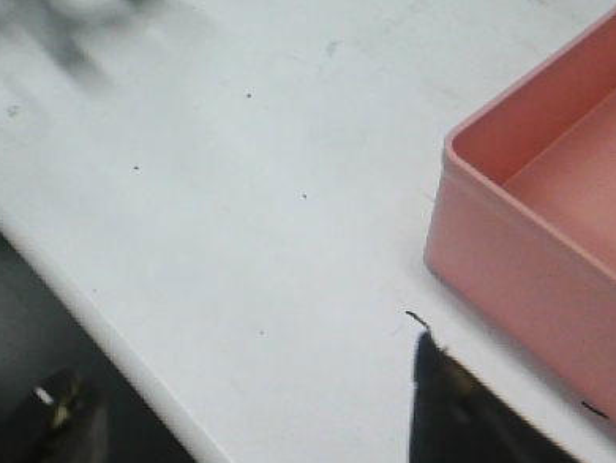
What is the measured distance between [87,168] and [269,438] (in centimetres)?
20.1

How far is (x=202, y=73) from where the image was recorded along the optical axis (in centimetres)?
52.9

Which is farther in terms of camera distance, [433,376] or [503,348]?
[503,348]

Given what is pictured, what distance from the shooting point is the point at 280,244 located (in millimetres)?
458

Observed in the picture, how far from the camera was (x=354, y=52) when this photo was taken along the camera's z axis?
55.5 cm

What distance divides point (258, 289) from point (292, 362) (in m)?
0.047

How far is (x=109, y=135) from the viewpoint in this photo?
491 mm

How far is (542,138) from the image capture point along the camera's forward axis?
491mm

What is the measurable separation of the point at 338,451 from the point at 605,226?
21.5 cm

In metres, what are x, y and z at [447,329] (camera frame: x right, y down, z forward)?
(0.076, 0.054, 0.439)

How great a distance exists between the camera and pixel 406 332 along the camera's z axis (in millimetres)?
435

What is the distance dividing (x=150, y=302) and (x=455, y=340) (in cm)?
16.8

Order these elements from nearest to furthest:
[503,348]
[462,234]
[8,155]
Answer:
[462,234]
[503,348]
[8,155]

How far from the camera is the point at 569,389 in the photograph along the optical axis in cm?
42.6

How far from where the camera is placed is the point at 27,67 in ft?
1.689

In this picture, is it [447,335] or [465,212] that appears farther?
[447,335]

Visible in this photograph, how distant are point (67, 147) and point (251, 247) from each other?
13.8cm

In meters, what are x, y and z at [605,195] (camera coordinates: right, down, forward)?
(0.180, -0.023, 0.495)

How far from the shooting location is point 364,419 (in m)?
0.404

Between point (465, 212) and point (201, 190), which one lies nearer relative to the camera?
point (465, 212)

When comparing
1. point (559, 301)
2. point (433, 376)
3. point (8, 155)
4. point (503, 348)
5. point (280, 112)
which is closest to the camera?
point (433, 376)

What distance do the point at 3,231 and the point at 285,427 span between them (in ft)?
0.669

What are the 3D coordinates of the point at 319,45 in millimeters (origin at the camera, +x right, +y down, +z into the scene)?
(8, -133, 556)
